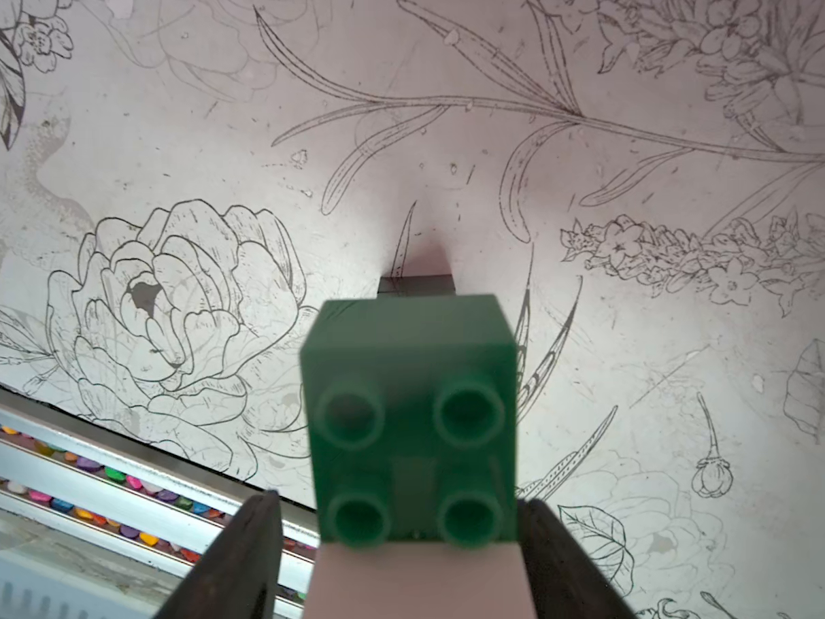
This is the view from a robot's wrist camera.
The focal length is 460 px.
Viewed through the wrist-mounted camera, the dark green brick at (408, 364) is displaced vertically from the gripper's boresight by 4.8 cm up.
Seen from the wrist camera, the dark green brick at (408, 364) is offset from the fingertips by 0.1 cm right.
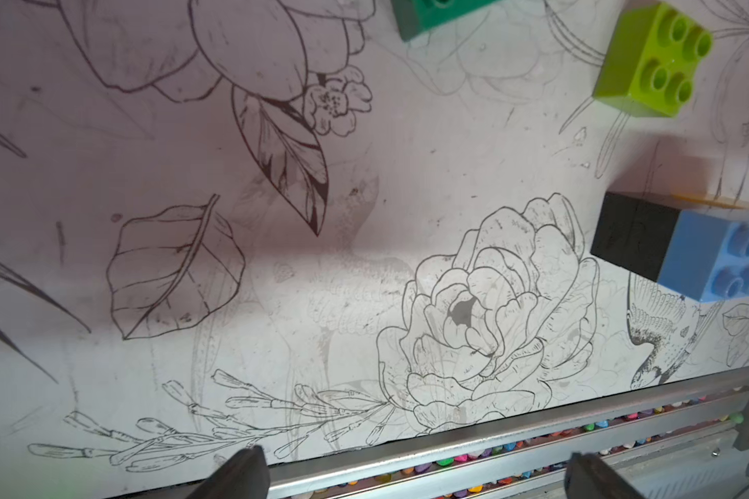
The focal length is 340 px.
Viewed through the wrist-mounted camera, the lime square brick at (658, 49) is displaced vertically from the gripper's boresight by 10.2 cm up.
Seen from the wrist camera, the lime square brick at (658, 49) is offset from the fingertips by 9.5 cm right.
